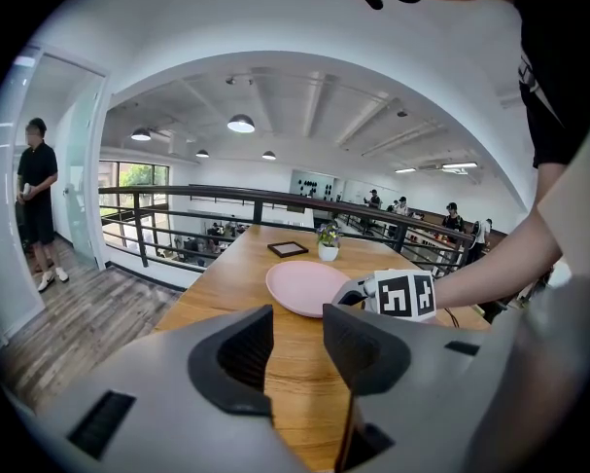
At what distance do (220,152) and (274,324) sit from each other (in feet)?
22.698

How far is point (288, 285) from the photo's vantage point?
405mm

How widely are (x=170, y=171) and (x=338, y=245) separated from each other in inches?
295.11

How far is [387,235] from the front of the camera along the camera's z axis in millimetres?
3382

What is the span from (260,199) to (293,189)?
17.241ft

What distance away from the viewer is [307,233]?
0.972m

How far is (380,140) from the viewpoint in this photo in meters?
4.211

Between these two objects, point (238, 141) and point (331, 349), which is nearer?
point (331, 349)

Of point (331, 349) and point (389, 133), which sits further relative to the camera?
point (389, 133)

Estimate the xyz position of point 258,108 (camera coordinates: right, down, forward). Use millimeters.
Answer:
(-1095, -3762, 3423)

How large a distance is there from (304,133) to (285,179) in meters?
1.994

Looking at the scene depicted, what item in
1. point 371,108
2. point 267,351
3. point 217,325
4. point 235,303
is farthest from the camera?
point 371,108

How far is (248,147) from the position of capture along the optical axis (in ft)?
17.246

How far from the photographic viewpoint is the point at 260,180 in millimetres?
5858

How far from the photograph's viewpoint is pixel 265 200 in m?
1.039

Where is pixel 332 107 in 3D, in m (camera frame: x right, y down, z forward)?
(1.057, -3.633, 3.253)

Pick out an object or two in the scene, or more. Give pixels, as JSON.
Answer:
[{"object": "person", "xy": [35, 206]}]

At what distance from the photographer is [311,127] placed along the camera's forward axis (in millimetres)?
4694
